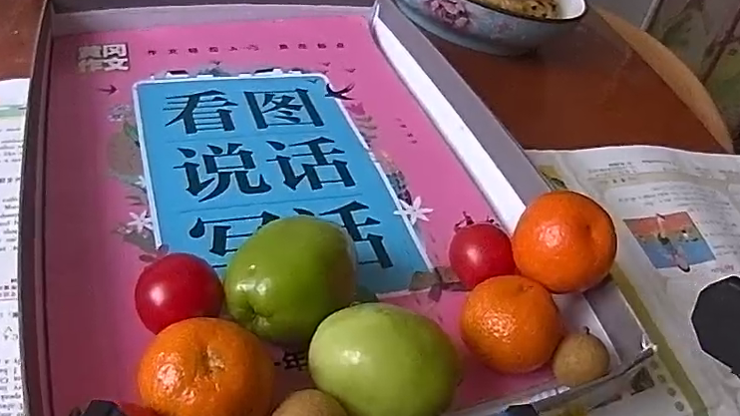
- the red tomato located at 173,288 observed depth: 20 centimetres.
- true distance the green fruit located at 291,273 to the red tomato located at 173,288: 4 centimetres.
